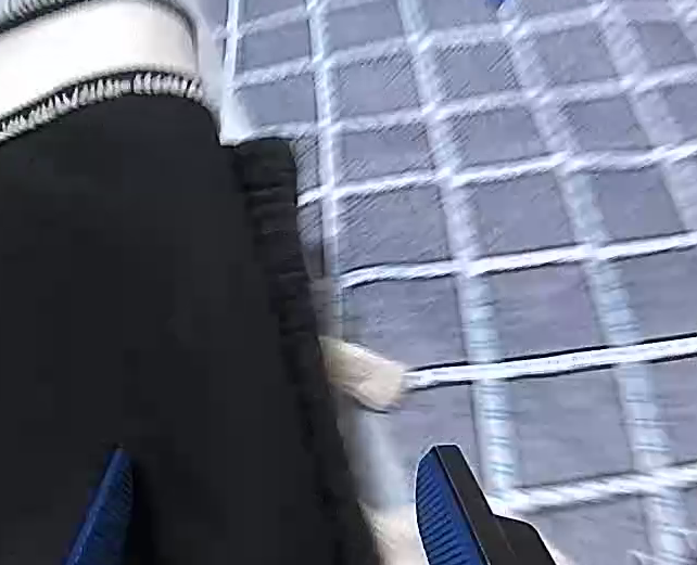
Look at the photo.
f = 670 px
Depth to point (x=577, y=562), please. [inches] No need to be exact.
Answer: about 6 in
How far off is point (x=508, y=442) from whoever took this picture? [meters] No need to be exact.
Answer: about 0.17 m
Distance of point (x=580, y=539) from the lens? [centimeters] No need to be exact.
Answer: about 15 cm
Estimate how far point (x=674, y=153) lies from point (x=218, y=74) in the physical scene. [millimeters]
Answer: about 191 mm
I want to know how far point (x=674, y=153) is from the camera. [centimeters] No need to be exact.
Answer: about 22 cm
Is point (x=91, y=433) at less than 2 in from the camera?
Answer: nope
